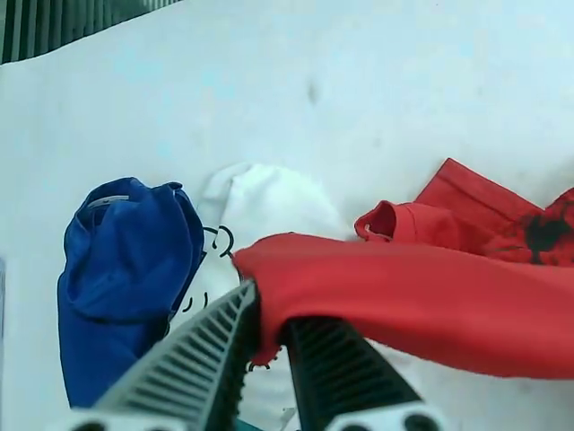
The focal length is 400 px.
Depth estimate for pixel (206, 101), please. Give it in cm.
Pixel (206, 101) appears at a camera distance of 39.6 cm.
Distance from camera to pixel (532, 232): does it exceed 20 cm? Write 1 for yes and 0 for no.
1
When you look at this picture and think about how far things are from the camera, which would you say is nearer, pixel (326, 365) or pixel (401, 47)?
Measured from the camera, the closer of pixel (326, 365) and pixel (401, 47) is pixel (326, 365).
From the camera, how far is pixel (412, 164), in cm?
The range from the camera to pixel (412, 164) is 32.2 cm.
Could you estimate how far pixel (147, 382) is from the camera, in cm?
Measured from the camera, pixel (147, 382) is 8.6 cm away.
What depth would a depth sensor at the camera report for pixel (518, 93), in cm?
The camera is separated from pixel (518, 93) by 30.8 cm.
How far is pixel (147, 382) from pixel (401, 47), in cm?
The segment joining pixel (147, 382) and pixel (401, 47) has a length of 33.9 cm.
